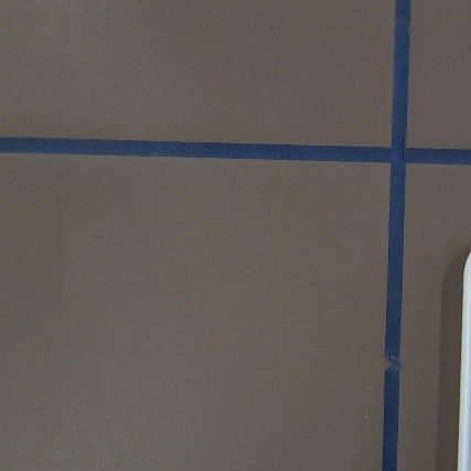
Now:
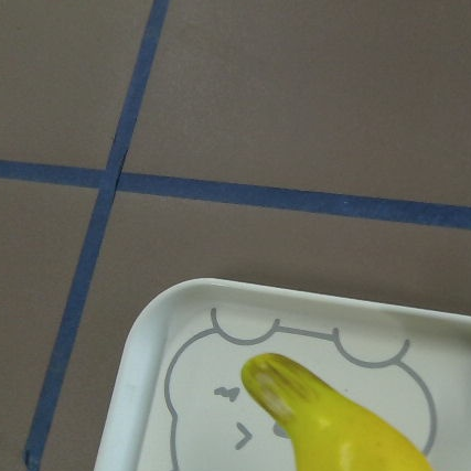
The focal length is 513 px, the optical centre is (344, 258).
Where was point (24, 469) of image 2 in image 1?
[389, 364]
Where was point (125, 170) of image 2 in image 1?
[408, 146]
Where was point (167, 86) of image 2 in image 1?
[426, 72]
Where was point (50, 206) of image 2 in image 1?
[350, 179]
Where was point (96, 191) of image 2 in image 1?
[389, 165]
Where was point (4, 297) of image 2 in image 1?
[333, 253]
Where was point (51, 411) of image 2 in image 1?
[398, 324]
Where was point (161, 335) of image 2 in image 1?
out of view
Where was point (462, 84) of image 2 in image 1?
out of view
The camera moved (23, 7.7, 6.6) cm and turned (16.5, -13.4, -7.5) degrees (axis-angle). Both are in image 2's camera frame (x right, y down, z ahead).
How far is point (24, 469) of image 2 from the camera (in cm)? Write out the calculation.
Same point in image 1: (389, 364)
Lens distortion: small
Without the rotation = (389, 364) rotated by (-16.5, 13.4, 7.5) degrees = (500, 558)
Parallax in x = 500 - 24 = 476 px
Pixels from centre = 500 - 344 = 156 px
Depth = (focal length × move right - pixels from centre × move ahead) / parallax = (513 × 23 - 156 × 6.6) / 476 = (11799 - 1029.6) / 476 = 10769.4 / 476 = 22.6 cm
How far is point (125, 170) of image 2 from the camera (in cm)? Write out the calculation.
Same point in image 1: (408, 146)
Lens distortion: small
Without the rotation = (408, 146) rotated by (-16.5, 13.4, 7.5) degrees = (539, 311)
Parallax in x = 539 - 125 = 414 px
Pixels from centre = 539 - 344 = 195 px
Depth = (focal length × move right - pixels from centre × move ahead) / parallax = (513 × 23 - 195 × 6.6) / 414 = (11799 - 1287) / 414 = 10512 / 414 = 25.4 cm
